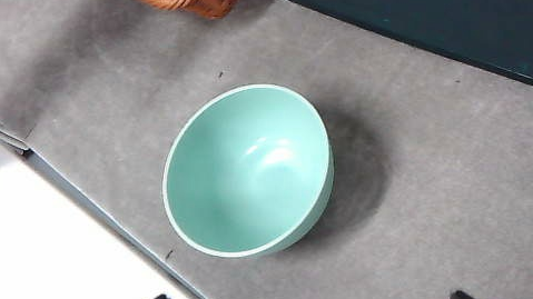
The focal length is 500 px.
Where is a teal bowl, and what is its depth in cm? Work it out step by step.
Position in the image: (248, 178)
Edge pixels: (248, 86), (248, 255)
Size in pixels = 255 - 86 = 169 px
Physical size ~ 11.7 cm
Distance = focal length * physical size / size in pixels = 500 * 11.7 / 169 = 34.6 cm
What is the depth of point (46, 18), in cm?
54.9
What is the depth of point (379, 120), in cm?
36.2
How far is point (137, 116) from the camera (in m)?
0.451
